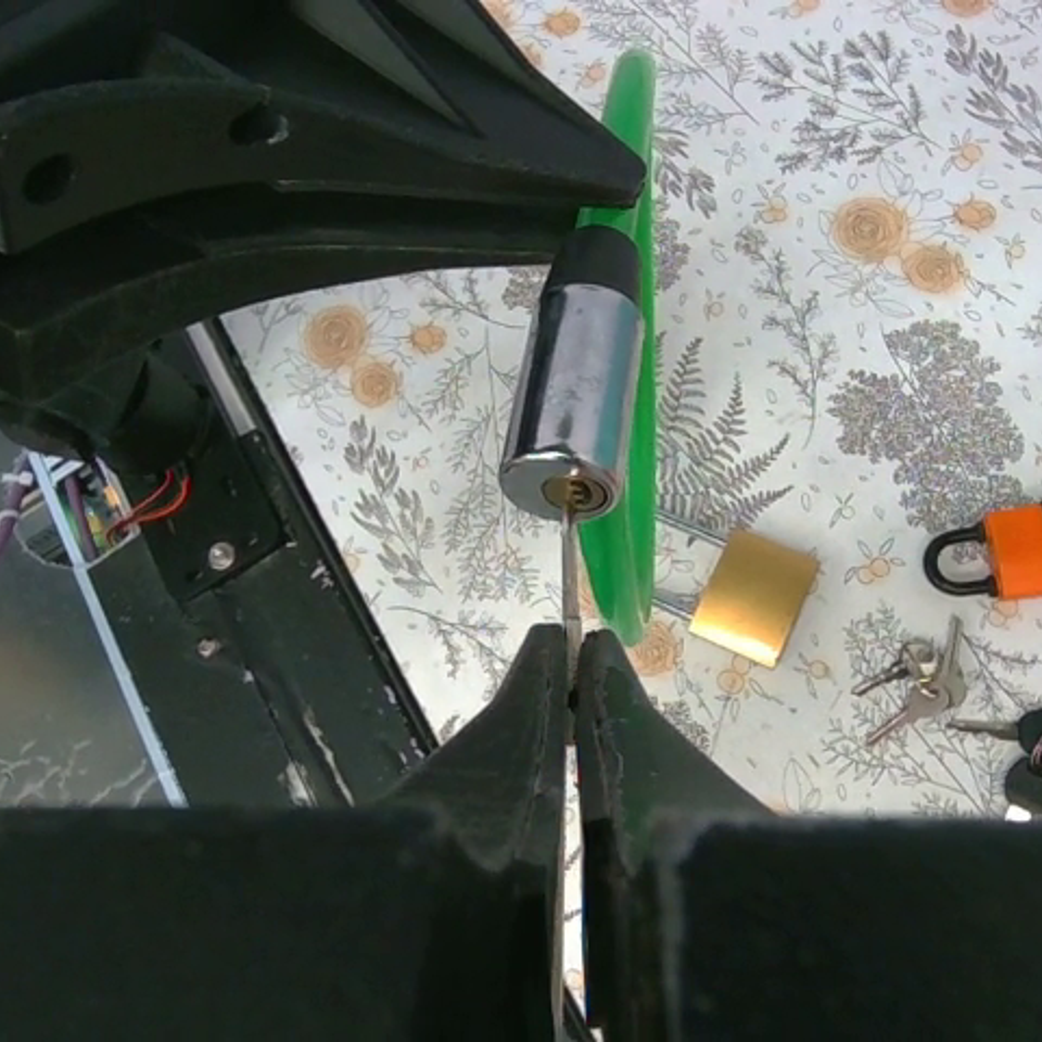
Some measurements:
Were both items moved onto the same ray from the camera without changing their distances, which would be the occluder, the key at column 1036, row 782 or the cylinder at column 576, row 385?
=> the cylinder
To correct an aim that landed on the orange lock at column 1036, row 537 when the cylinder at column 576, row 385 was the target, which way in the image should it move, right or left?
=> left
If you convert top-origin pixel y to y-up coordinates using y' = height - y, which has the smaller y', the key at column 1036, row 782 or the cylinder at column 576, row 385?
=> the key
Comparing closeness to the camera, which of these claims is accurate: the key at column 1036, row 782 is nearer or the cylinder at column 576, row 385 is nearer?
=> the cylinder is nearer
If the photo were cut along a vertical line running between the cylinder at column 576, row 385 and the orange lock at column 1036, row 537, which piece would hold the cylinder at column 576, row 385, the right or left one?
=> left
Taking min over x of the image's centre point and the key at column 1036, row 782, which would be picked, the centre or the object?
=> the centre
